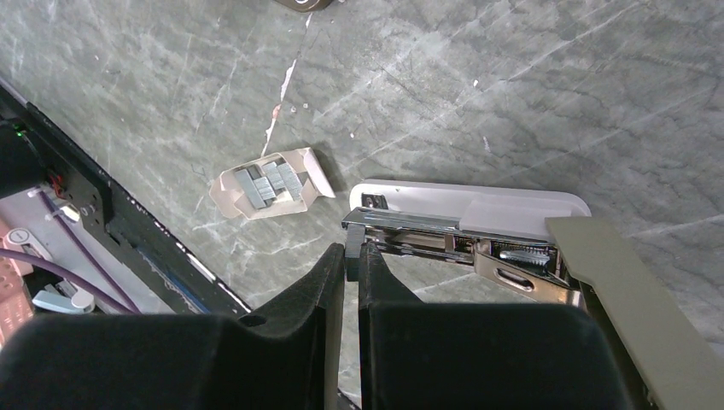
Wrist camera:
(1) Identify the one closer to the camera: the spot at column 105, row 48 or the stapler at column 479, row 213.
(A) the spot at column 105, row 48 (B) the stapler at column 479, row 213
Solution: B
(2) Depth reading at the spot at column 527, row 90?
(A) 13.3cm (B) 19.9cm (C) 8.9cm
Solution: A
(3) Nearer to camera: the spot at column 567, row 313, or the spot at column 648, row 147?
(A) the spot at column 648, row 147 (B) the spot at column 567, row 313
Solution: B
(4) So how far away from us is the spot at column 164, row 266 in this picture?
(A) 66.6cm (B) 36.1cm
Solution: B
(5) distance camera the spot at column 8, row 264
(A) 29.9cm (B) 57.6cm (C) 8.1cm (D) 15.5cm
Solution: B
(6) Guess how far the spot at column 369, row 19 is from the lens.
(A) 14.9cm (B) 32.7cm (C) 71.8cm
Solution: A
